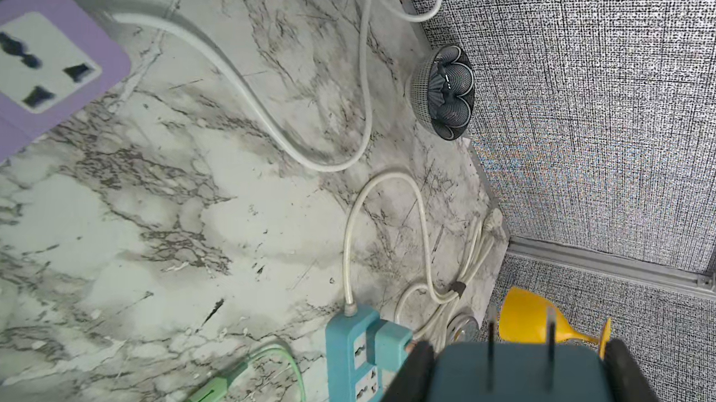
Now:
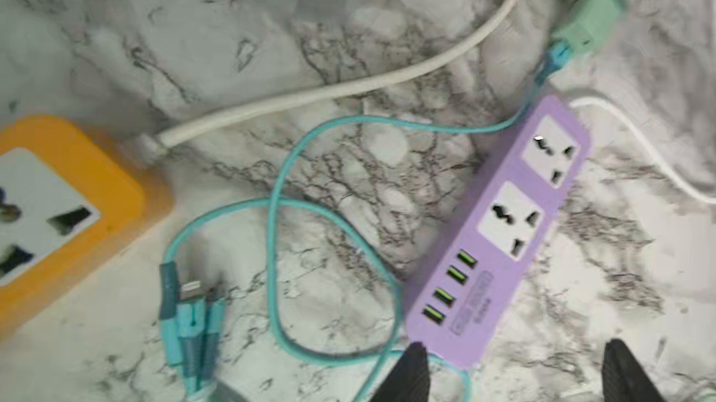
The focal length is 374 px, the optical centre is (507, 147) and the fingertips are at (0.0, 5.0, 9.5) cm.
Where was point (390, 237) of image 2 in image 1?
out of view
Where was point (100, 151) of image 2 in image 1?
out of view
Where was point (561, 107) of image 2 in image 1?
[74, 12]
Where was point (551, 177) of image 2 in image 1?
[27, 96]
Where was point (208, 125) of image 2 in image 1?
out of view
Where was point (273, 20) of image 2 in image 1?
out of view
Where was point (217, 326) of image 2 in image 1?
out of view
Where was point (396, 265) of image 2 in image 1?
out of view
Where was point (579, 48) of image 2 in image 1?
out of view
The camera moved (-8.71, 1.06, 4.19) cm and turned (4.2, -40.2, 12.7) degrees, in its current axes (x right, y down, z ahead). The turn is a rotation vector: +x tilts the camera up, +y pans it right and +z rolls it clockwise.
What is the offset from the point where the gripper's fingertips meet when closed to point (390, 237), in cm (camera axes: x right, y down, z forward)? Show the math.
Match in image 1: out of view, so can't triangulate
Depth by eye ≈ 21.8 cm
Right of the camera ≈ -6.9 cm
Down from the camera ≈ 4.9 cm
Offset = (right, down, depth) − fingertips = (-6.9, 4.9, 21.8) − (0.0, 5.0, 9.5) = (-6.9, -0.1, 12.3) cm
Between the fingers? no
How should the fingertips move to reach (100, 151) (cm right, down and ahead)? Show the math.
Match in image 1: out of view, so can't triangulate
Depth by eye ≈ 14.4 cm
Right of the camera = (x − centre x) × depth ÷ focal length = (100 − 507) × 14.4 ÷ 374 = -15.7 cm
Down from the camera = (y − centre y) × depth ÷ focal length = (151 − 147) × 14.4 ÷ 374 = 0.2 cm
Offset = (right, down, depth) − fingertips = (-15.7, 0.2, 14.4) − (0.0, 5.0, 9.5) = (-15.7, -4.8, 4.9) cm
Between the fingers? no
